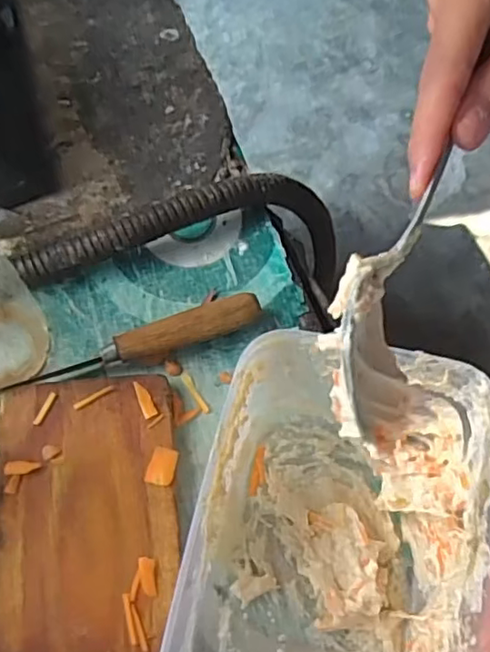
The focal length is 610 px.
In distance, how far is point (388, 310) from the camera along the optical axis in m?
1.282

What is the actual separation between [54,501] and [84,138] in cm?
30.9

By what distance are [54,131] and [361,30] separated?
154.7 centimetres

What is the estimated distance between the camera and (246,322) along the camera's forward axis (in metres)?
0.416

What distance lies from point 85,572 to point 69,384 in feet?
0.403

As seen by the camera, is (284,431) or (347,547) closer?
(347,547)

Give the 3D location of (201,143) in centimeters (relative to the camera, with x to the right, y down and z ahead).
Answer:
(-3.7, -14.1, 50.9)

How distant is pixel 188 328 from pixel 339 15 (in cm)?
172.3

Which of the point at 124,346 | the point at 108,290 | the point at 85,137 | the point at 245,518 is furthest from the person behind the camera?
the point at 85,137

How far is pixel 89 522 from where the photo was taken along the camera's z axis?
33.8 cm

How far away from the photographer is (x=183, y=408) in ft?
1.295

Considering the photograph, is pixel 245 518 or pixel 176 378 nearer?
pixel 245 518

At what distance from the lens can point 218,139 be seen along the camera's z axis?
0.510 metres

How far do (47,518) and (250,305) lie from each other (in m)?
0.188

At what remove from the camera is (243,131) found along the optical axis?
64.53 inches

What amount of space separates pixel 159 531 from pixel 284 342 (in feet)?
0.426

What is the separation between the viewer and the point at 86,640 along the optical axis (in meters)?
0.304

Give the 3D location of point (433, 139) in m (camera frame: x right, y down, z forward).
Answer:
(0.064, -0.062, 0.230)

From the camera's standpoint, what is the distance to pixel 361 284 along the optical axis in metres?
0.212

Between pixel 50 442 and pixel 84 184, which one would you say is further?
pixel 84 184

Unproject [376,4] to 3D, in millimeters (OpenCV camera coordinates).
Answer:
(362, -896, 1934)

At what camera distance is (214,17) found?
6.135 feet

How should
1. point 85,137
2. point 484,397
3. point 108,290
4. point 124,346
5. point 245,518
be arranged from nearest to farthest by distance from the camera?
point 484,397, point 245,518, point 124,346, point 108,290, point 85,137
